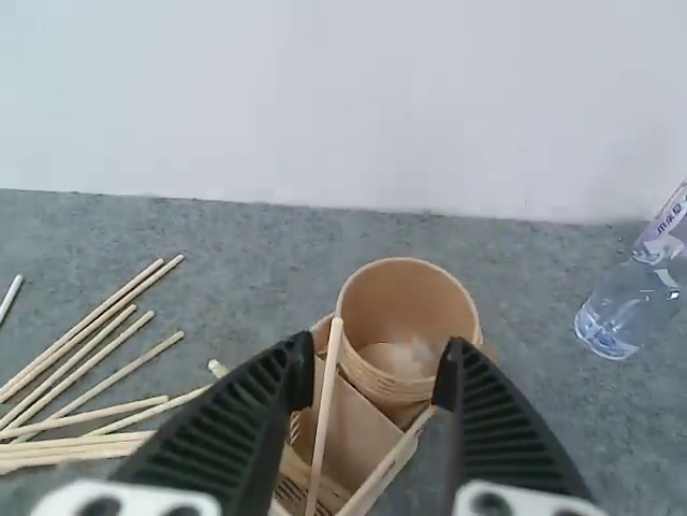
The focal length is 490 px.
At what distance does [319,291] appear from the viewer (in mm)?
474

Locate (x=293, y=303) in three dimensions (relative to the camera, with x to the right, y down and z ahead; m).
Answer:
(-0.043, 0.046, 0.462)

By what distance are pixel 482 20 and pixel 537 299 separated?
0.868 ft

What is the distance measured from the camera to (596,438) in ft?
1.307

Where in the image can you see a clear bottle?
(633, 302)

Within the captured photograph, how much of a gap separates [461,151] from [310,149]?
0.523 feet

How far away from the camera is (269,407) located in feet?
0.323

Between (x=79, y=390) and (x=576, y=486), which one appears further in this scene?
(x=79, y=390)

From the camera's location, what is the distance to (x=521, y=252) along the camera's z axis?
530 mm

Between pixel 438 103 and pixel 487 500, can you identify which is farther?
pixel 438 103

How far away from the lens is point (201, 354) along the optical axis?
0.420m

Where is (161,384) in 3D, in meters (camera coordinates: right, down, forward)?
(-0.145, 0.106, 0.400)

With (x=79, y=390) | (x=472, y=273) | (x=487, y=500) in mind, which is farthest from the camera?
(x=472, y=273)

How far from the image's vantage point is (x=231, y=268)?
485mm

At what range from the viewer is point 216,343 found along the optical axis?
429 mm

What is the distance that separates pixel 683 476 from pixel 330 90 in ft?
1.449

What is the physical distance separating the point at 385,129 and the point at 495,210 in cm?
18.0

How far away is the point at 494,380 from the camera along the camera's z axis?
0.107 meters
